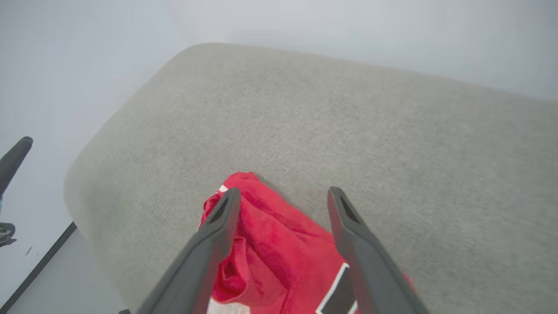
Do you think the spot at pixel (104, 100) or the spot at pixel (123, 118) is closer to the camera? The spot at pixel (123, 118)
Is it the spot at pixel (193, 133) or the spot at pixel (217, 225) that's farther from the camera? The spot at pixel (193, 133)
If I'm looking through this camera, how far away is the spot at pixel (256, 254)? 7.0 in
At what distance from the camera does the spot at pixel (282, 151) appear? 11.6 in
Estimate the distance between the camera and the spot at pixel (230, 31). 27.0 in
What distance is there between the spot at pixel (282, 151) and the spot at pixel (104, 100)? 33.2 in
What is the Euclidean distance between the spot at pixel (230, 31) and the spot at pixel (217, 225)? 29.5 in
